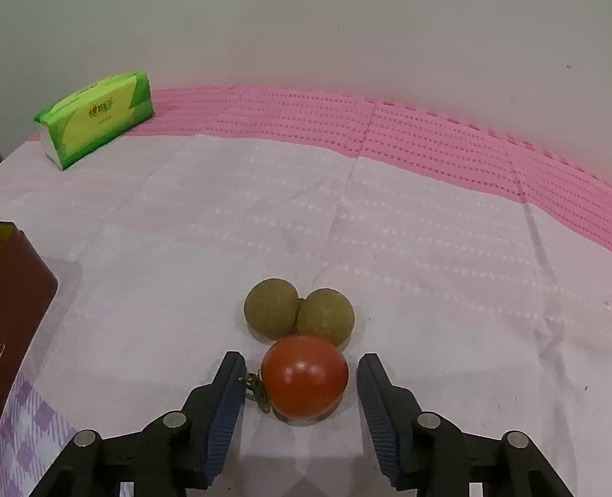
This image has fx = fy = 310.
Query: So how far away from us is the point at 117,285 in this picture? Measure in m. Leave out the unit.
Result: 0.150
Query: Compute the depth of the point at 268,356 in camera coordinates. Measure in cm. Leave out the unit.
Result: 10.4
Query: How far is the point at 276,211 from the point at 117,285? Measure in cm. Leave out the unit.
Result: 10.5
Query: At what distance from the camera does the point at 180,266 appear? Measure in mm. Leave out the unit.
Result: 160
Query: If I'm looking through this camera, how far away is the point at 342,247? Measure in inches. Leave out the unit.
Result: 6.7
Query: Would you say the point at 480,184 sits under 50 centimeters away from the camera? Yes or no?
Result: Yes
